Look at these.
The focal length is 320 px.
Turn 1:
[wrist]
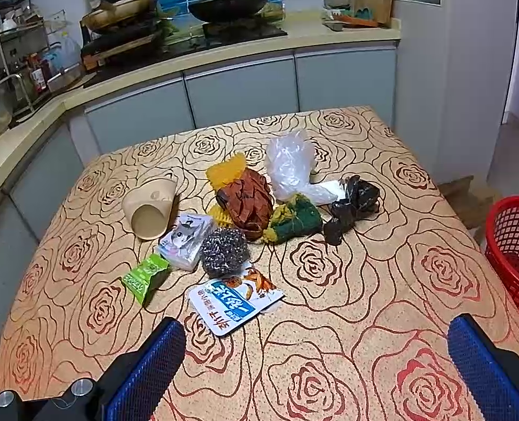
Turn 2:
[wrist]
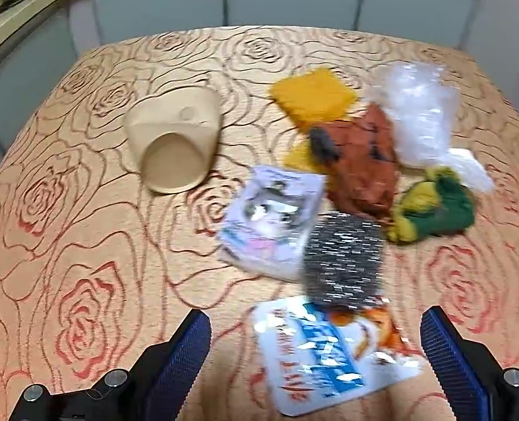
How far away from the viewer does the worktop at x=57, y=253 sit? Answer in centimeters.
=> Maybe 21.7 centimeters.
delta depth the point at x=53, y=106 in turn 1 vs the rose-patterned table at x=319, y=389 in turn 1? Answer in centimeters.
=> I'd say 63.4 centimeters.
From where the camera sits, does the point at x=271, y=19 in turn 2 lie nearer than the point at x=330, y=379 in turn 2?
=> no
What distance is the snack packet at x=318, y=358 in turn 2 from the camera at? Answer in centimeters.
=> Looks like 16.2 centimeters.
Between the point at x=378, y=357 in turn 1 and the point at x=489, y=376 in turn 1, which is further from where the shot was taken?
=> The point at x=378, y=357 in turn 1 lies farther out.
